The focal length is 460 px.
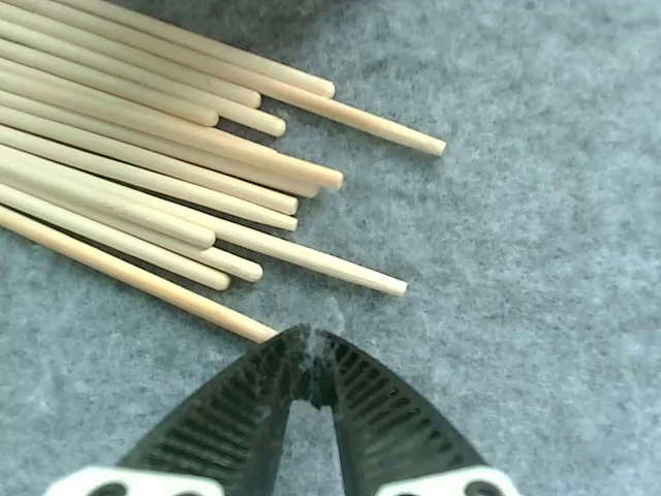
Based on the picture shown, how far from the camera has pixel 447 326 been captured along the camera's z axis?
0.136 m

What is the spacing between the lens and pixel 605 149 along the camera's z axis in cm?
14.2

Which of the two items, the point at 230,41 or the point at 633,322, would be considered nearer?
the point at 633,322

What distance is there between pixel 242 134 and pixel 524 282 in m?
0.098

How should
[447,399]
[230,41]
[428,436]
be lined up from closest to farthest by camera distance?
[428,436] → [447,399] → [230,41]

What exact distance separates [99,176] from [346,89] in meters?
0.084

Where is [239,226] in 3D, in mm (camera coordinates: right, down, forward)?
(-31, -7, 140)

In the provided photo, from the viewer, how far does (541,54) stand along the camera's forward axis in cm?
14.8

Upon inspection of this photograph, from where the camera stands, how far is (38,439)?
0.136m

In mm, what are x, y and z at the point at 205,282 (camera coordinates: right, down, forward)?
(-41, 10, 138)

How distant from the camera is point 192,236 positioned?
13.7 centimetres

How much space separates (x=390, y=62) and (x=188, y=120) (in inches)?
2.64

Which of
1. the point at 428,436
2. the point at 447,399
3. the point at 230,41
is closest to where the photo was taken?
the point at 428,436

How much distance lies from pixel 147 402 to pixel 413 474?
0.091 m

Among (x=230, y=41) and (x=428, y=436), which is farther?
(x=230, y=41)

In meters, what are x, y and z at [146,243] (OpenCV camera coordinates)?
(-0.060, -0.002, 0.142)

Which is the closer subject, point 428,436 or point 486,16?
point 428,436

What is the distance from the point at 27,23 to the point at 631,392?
0.220m

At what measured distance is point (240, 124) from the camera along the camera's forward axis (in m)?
0.148

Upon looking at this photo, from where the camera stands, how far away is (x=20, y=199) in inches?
5.67

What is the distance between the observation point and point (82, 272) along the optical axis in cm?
14.5

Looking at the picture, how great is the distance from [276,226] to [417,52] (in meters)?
0.073

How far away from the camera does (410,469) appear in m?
0.080
